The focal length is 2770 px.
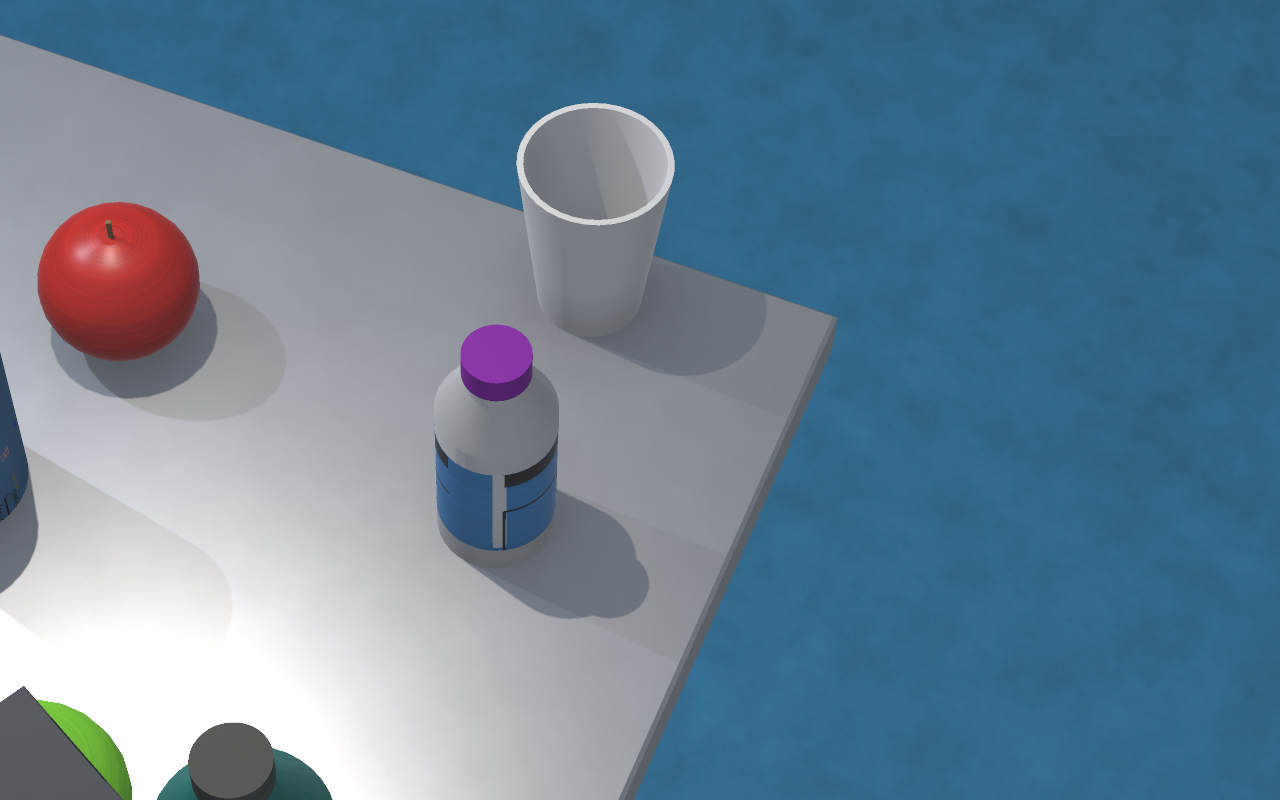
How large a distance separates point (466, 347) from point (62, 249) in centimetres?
21.9

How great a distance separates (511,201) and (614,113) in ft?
4.00

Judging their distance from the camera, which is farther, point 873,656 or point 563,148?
point 873,656

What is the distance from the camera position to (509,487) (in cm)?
118.4

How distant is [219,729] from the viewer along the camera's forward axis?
0.98 meters

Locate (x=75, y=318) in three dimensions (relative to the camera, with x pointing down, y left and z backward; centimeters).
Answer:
(-3.7, 25.4, -124.7)

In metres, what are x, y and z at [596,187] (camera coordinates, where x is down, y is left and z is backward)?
(-0.100, 0.020, -1.301)

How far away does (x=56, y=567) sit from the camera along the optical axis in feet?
4.03

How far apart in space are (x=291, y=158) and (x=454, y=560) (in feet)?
0.81

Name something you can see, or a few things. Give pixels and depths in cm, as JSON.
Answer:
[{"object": "bottle", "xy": [496, 451], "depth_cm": 116.3}]

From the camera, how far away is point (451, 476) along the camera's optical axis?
1189 mm

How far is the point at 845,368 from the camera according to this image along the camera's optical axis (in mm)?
2390

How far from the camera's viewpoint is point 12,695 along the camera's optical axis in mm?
948

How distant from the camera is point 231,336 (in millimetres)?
1303

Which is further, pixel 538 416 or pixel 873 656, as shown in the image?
pixel 873 656

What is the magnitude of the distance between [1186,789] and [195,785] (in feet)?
4.42

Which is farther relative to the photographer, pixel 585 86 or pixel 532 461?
pixel 585 86

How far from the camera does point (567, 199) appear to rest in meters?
1.30
